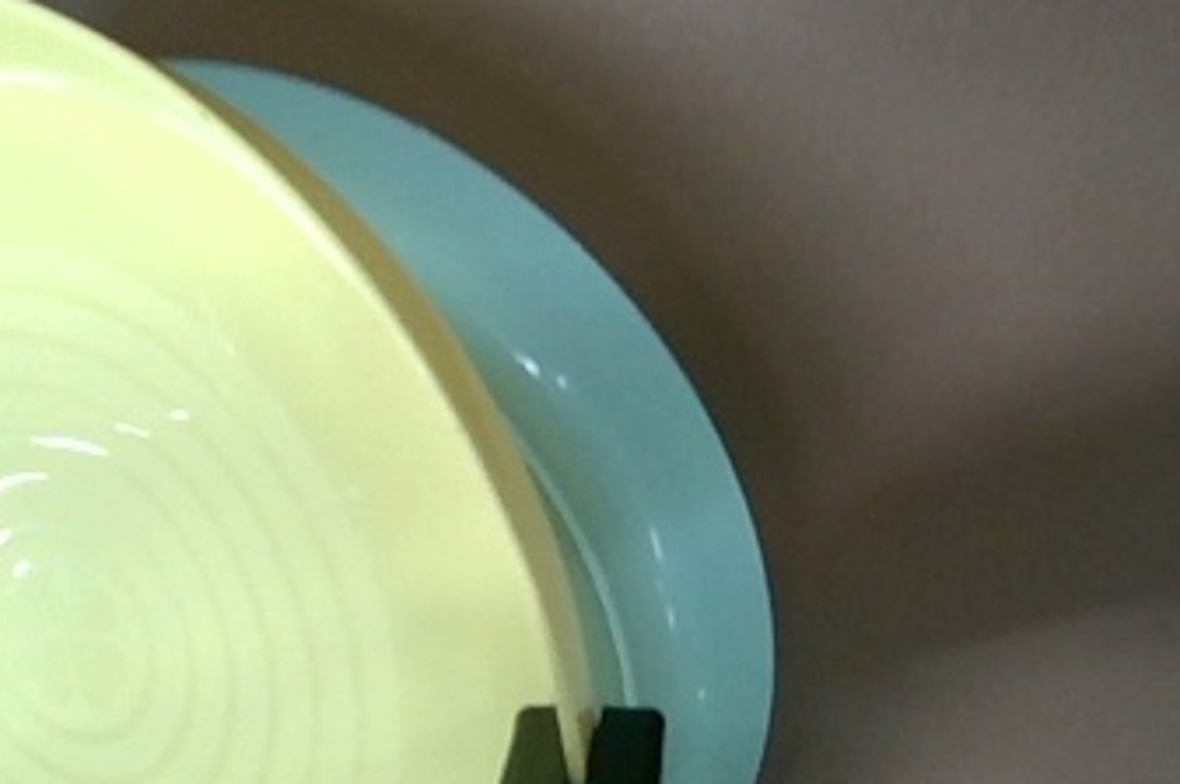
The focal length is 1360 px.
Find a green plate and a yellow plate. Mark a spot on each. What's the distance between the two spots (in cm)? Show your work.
Green plate: pixel (628, 470), depth ≈ 20.7 cm
Yellow plate: pixel (15, 509), depth ≈ 19.0 cm
Difference across the image ≈ 8.6 cm
Depth difference = 20.7 − 19.0 = 1.7 cm
Total distance = √(difference across the image² + depth difference²) = √(8.6² + 1.7²) = 8.8 cm
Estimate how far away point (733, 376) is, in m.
0.198
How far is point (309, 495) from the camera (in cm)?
17.3
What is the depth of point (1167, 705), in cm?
19.4
